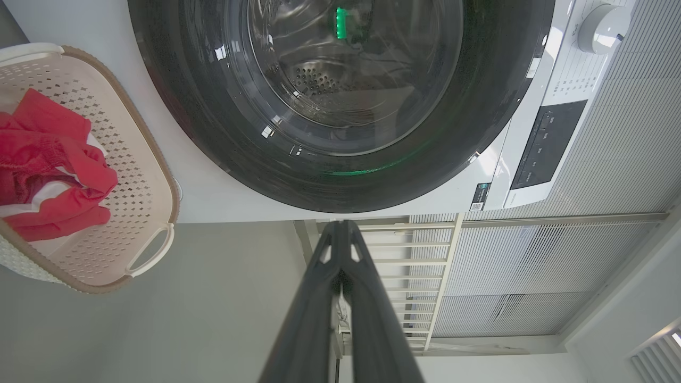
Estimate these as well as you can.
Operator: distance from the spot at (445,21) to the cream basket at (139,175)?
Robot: 523 millimeters
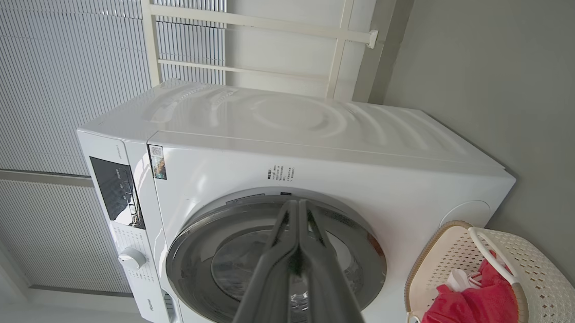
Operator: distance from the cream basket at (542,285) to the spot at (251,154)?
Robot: 497 millimeters
